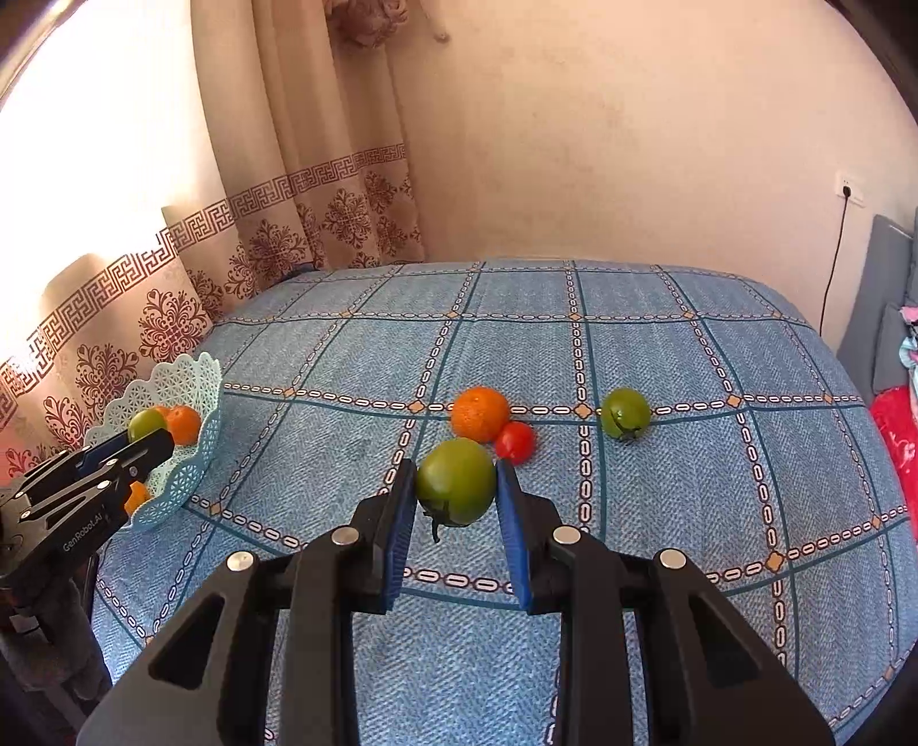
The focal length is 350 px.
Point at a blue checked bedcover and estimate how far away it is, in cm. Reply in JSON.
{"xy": [307, 439], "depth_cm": 25.6}
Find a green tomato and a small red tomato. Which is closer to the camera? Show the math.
Green tomato: at (457, 477), depth ≈ 10.9 cm
Small red tomato: at (514, 444), depth ≈ 21.0 cm
Comparison: 10.9 < 21.0
Closer: green tomato
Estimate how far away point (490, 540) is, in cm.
18.3
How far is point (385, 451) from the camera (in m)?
0.244
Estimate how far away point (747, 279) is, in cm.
35.3
